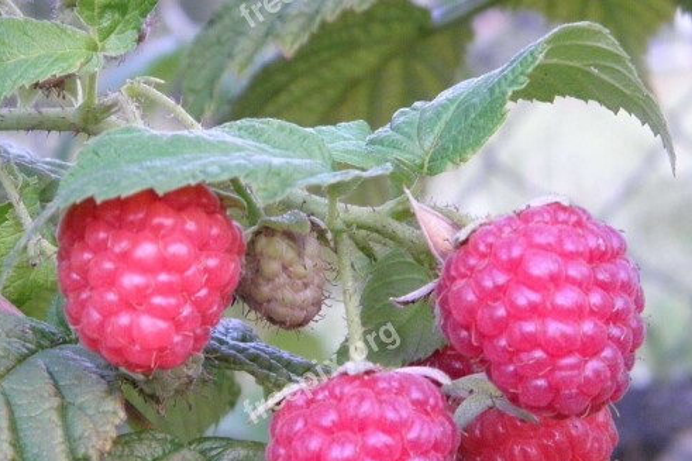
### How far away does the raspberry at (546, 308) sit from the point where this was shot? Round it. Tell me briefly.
About 20 cm from the camera.

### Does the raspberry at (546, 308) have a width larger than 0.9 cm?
Yes.

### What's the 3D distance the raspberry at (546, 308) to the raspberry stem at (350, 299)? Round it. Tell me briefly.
I get 2 cm.

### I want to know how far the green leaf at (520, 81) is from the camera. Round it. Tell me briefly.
Approximately 20 cm.

